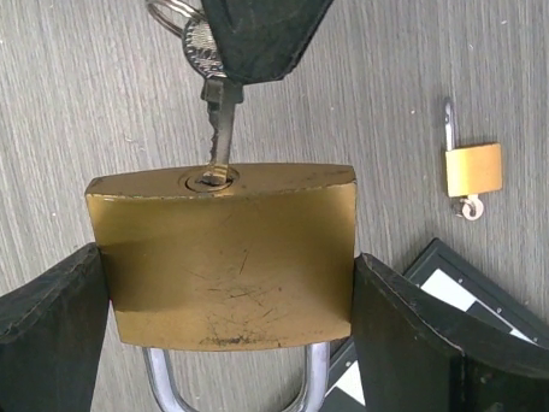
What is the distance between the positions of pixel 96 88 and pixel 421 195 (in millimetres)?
228

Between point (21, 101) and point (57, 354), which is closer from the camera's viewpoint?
point (57, 354)

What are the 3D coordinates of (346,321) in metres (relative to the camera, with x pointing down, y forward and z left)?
(0.031, 0.144, -0.019)

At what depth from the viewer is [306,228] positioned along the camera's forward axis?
0.428ft

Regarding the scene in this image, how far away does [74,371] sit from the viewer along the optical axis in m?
0.109

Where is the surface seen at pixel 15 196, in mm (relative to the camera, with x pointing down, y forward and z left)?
(-6, 339, 175)

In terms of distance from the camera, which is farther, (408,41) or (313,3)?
(408,41)

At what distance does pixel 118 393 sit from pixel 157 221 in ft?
0.978

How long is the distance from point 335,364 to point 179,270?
0.842ft

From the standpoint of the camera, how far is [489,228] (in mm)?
370

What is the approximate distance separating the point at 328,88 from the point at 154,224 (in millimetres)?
235

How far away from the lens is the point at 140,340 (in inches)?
5.71

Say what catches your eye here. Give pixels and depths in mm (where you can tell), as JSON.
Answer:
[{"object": "brass padlock", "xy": [222, 258], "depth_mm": 131}, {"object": "silver key", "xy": [214, 125]}]

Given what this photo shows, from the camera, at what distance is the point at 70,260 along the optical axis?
125 millimetres

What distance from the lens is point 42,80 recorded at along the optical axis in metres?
0.323

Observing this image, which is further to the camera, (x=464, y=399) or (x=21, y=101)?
(x=21, y=101)

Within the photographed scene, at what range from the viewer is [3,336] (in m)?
0.080

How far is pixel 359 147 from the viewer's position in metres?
0.350
